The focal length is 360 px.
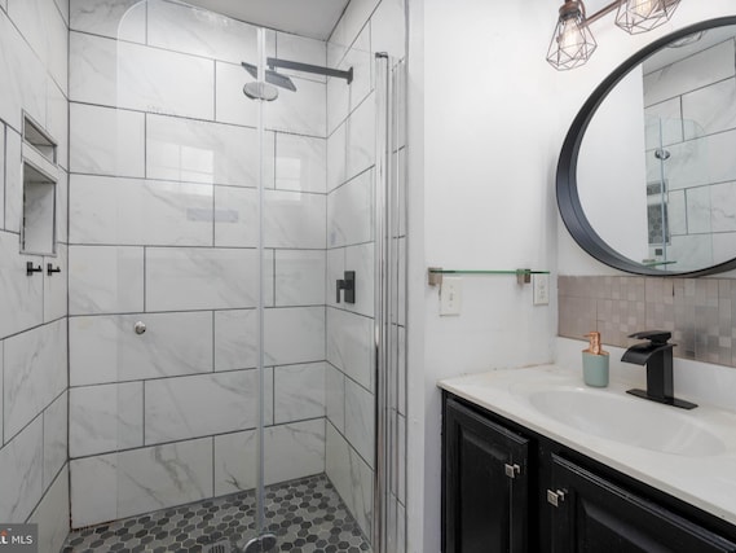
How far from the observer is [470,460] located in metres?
1.03

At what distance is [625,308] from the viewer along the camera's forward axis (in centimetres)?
117

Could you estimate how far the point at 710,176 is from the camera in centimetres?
102

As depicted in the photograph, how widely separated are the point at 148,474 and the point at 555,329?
1649mm

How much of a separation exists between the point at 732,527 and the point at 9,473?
64.1 inches

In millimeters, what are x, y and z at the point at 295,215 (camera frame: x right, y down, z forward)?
(-257, -214, 1255)

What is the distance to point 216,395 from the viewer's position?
1309 mm

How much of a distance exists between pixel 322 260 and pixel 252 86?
66 cm

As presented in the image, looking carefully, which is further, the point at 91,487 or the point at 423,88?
the point at 91,487

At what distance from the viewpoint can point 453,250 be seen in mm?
1196

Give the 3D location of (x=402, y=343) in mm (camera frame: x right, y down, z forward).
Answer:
(119, 231, 1229)

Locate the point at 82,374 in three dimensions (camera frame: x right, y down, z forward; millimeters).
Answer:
(-1168, 401, 1436)

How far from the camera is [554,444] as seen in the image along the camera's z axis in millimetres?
814

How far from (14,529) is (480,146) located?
1.85 m

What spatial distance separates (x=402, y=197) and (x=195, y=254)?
2.50 feet

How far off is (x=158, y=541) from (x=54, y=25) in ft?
6.37

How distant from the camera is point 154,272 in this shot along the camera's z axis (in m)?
1.26

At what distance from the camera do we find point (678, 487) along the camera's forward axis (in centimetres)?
59

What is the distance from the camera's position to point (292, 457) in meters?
1.30
